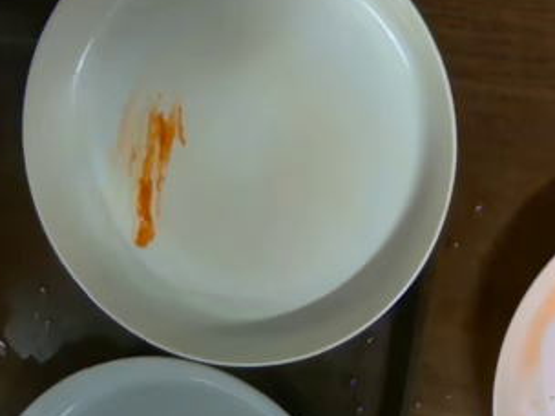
- Who's closer to the camera, pixel <150, 190> or pixel <535, 376>?
- pixel <535, 376>
- Could you estimate how far pixel <84, 391> is from the camera? (Unit: centimeters)
- 29.5cm
- Estimate the distance from the camera to pixel <101, 300>. (Unit: centimeters)
- 27.2cm
- Tell me how far it is between pixel <535, 376> and pixel <4, 73>. (Unit: centimeters)
- 29.0cm
- If I'm looking through this camera, how far away is pixel <271, 11>? (Unit: centimeters)
- 25.4cm
- please estimate depth for pixel <322, 46>
(Unit: centimeters)
- 25.1cm
- distance camera pixel <4, 73>
(Unit: centimeters)
- 30.8cm
